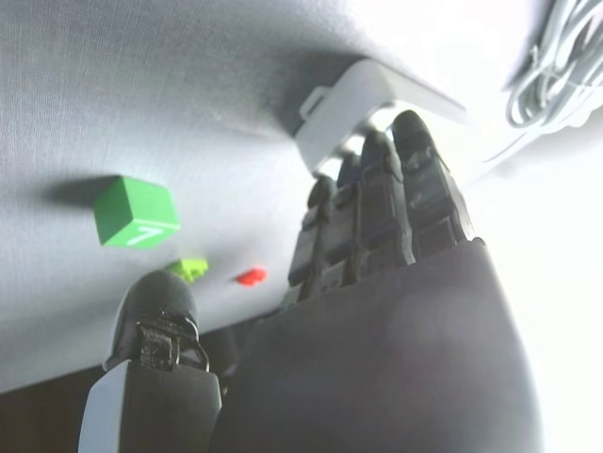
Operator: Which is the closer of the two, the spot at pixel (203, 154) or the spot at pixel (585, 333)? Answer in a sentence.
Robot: The closer one is the spot at pixel (203, 154).
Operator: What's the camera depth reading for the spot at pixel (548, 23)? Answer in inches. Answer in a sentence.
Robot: Its depth is about 7.1 inches.
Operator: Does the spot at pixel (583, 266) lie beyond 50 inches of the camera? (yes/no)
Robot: no
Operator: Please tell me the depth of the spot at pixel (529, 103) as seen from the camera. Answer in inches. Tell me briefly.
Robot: Approximately 10.1 inches.
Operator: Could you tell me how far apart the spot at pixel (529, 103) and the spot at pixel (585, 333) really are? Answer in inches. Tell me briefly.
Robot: 22.1 inches or so.
